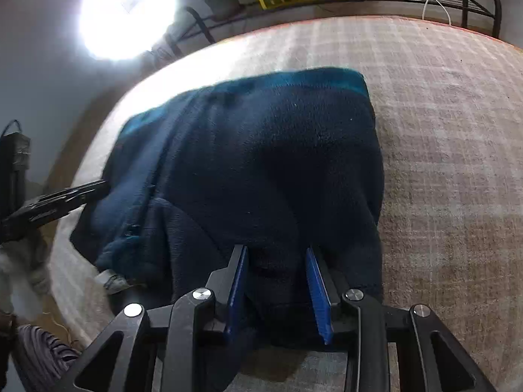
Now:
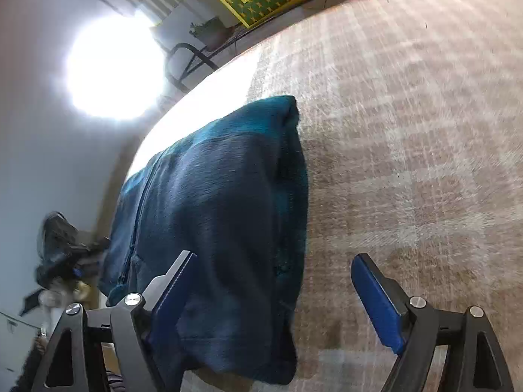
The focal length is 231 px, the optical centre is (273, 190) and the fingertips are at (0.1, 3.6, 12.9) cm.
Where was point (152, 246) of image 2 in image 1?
[199, 188]
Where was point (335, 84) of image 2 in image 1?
[388, 80]
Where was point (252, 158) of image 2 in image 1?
[367, 115]
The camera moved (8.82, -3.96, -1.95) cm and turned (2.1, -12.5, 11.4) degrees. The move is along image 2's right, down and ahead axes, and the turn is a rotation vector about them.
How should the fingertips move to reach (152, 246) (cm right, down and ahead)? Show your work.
In image 1: (199, 188)
Lens distortion: too large to triangulate
Depth by eye ≈ 16.7 cm
Right of the camera ≈ -9.9 cm
Down from the camera ≈ 4.6 cm
Offset = (right, down, depth) - fingertips = (-9.9, 4.6, 16.7) - (0.1, 3.6, 12.9) = (-10.0, 1.0, 3.8) cm
Between the fingers? no
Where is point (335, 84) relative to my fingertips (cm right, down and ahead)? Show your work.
In image 1: (388, 80)
Lens distortion: too large to triangulate
Depth by eye ≈ 21.9 cm
Right of the camera ≈ 6.6 cm
Down from the camera ≈ -11.2 cm
Offset = (right, down, depth) - fingertips = (6.6, -11.2, 21.9) - (0.1, 3.6, 12.9) = (6.5, -14.8, 9.0) cm
Between the fingers? no
